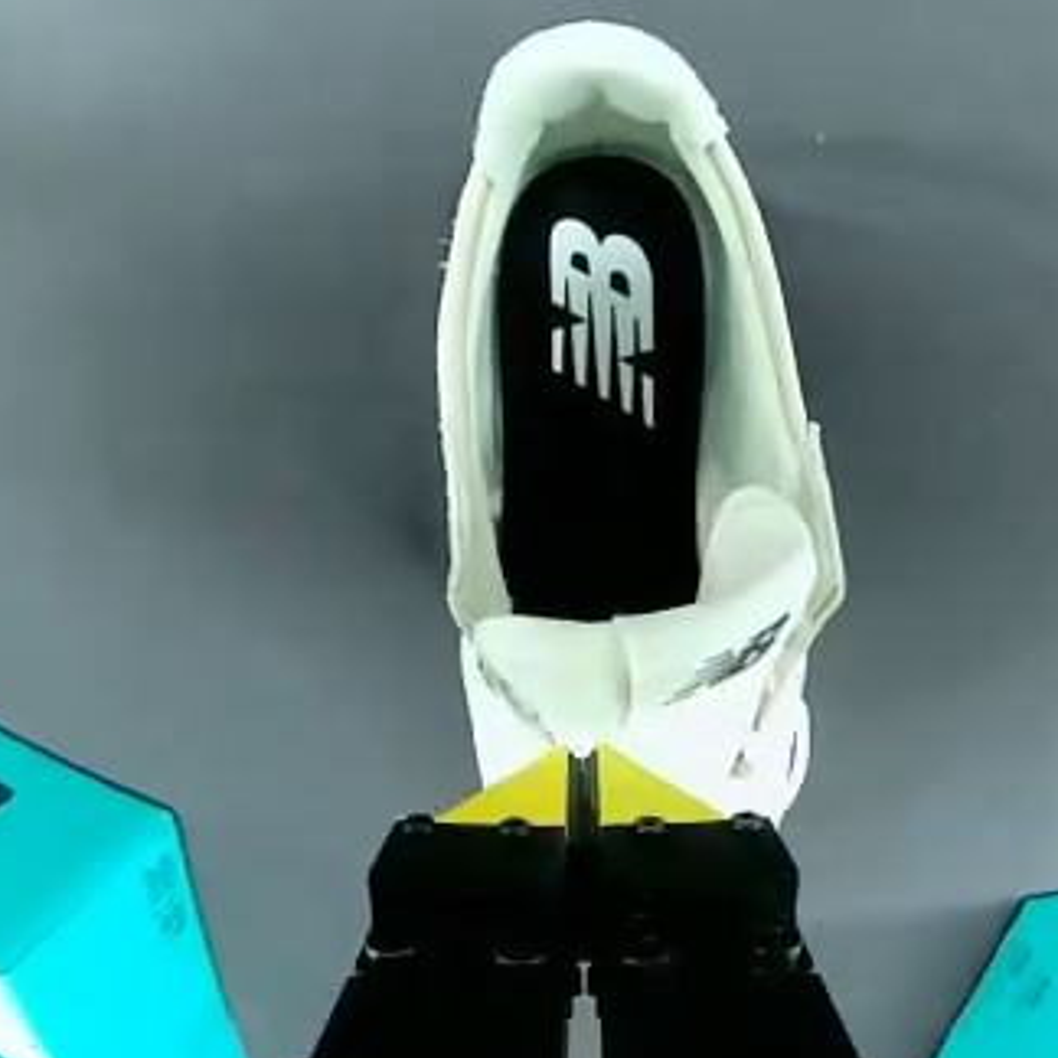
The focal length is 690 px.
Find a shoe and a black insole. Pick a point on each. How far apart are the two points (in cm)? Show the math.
Shoe: pixel (644, 576), depth ≈ 20.5 cm
Black insole: pixel (602, 275), depth ≈ 18.9 cm
Offset in the image plane ≈ 8.7 cm
Depth offset = 20.5 − 18.9 = 1.6 cm
Straight-line distance = √(offset in the image plane² + depth offset²) = √(8.7² + 1.6²) = 8.8 cm
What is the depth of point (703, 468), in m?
0.195
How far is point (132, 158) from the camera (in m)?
0.239
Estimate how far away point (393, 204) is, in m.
0.232
